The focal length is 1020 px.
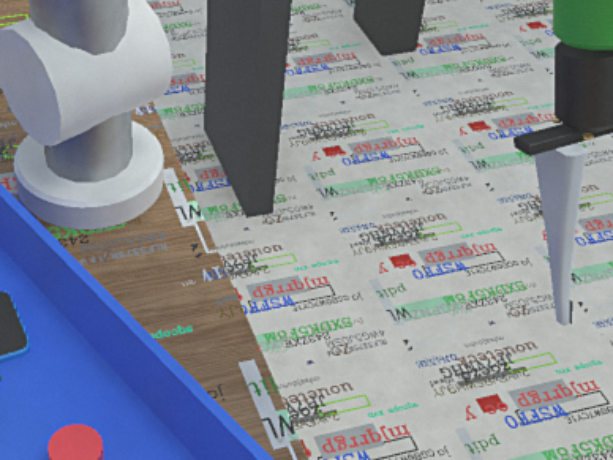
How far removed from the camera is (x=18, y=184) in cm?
93.5

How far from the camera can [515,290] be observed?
224.7 centimetres

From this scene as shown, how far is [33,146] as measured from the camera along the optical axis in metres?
0.958

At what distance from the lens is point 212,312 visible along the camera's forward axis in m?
0.871

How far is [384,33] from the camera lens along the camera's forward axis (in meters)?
2.824

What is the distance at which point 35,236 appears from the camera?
2.690 feet

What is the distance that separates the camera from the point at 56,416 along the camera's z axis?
2.535 ft

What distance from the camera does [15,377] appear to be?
796mm
